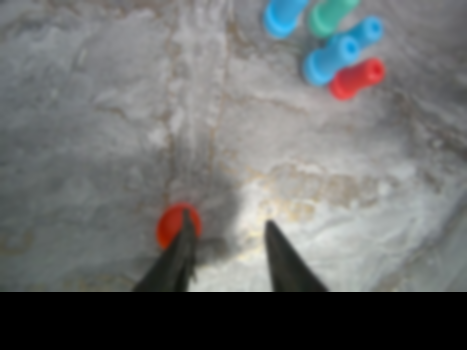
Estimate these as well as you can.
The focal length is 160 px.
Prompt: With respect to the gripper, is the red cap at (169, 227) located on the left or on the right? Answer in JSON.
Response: {"answer": "left"}

